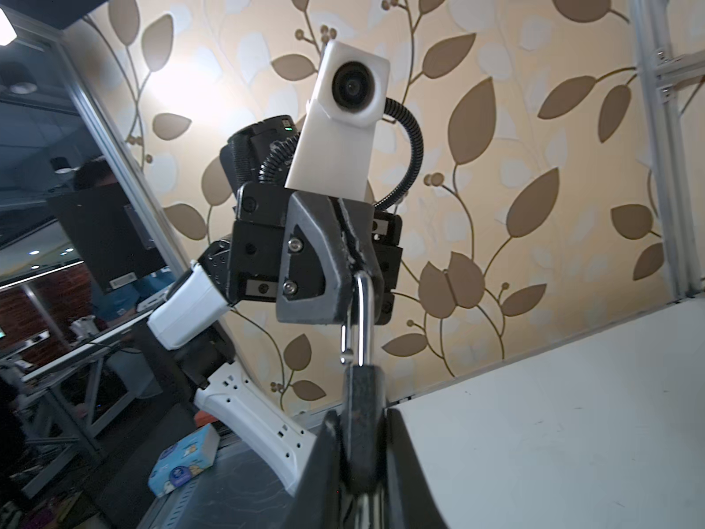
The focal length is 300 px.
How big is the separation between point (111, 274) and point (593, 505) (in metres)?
1.003

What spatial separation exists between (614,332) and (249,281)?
0.745 meters

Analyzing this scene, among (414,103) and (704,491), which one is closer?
(704,491)

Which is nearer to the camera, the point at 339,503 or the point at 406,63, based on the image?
the point at 339,503

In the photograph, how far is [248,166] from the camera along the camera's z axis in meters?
0.242

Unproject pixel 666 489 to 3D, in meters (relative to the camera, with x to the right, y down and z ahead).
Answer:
(0.392, 0.263, 0.359)

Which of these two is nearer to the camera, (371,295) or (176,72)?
(371,295)

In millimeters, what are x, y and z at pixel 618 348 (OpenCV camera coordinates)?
(520, 153, 560)

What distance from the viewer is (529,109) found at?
0.570 meters

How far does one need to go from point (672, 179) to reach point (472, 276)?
423mm

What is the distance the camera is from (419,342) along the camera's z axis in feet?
2.386

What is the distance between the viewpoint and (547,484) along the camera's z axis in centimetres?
42.1

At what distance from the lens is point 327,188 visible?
17.7cm

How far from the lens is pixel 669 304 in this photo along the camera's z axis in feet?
2.006

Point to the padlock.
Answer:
(360, 408)

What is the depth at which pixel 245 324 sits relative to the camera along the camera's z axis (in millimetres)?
747

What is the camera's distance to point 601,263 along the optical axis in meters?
0.644

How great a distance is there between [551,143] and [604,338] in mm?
392
